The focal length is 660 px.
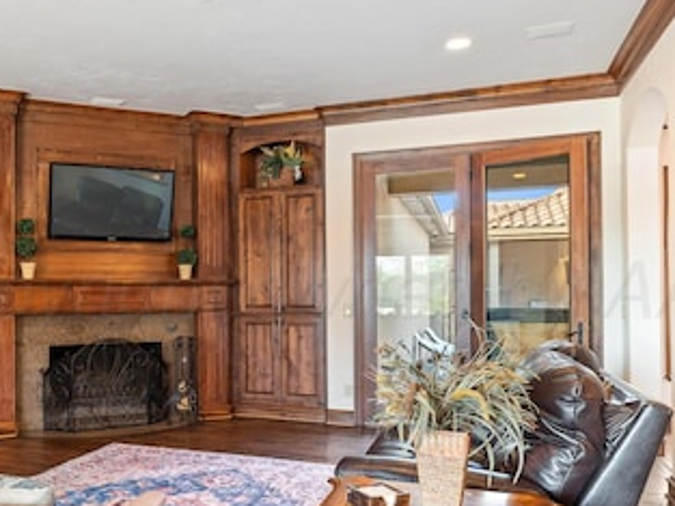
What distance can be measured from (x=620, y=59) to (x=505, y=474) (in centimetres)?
422

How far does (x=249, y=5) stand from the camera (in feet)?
13.6

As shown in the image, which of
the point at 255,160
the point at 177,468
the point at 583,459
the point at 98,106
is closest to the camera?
the point at 583,459

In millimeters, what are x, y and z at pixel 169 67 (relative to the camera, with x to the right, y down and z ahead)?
(-1347, -1467, 5166)

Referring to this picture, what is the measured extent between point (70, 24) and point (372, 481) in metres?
3.61

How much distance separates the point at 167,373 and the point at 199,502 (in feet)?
8.94

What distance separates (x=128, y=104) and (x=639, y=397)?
5.01 m

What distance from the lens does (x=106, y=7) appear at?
401 cm

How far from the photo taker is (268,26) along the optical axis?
14.8 feet

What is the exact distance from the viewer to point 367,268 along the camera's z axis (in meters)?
6.57

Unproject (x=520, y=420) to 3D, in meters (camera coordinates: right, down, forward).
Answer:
(0.50, 0.48, 1.98)

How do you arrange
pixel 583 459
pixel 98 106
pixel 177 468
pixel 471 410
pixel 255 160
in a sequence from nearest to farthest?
pixel 471 410
pixel 583 459
pixel 177 468
pixel 98 106
pixel 255 160

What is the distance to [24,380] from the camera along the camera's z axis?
5.53 m

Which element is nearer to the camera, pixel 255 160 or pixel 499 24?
pixel 499 24

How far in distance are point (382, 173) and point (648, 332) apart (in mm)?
2596

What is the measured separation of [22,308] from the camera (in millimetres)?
5439

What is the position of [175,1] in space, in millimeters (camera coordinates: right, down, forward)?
(-1000, -1534, 4006)

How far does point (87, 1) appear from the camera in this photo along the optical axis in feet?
12.8

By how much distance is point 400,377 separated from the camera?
77.2 inches

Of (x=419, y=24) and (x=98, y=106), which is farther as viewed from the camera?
(x=98, y=106)

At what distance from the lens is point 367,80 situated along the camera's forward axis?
5860 mm

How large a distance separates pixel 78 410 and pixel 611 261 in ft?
15.9

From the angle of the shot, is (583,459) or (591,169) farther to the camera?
(591,169)
